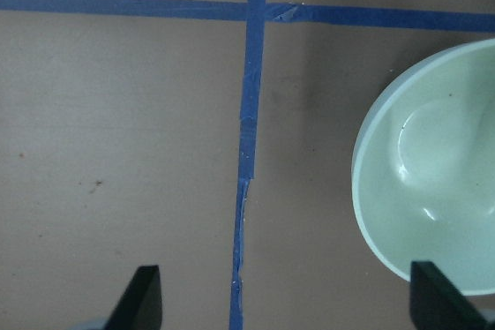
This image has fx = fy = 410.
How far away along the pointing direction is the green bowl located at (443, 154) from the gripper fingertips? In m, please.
The green bowl located at (443, 154): 0.09 metres.
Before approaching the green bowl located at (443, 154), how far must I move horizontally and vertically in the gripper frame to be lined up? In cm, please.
The gripper should go 10 centimetres right and 3 centimetres up.
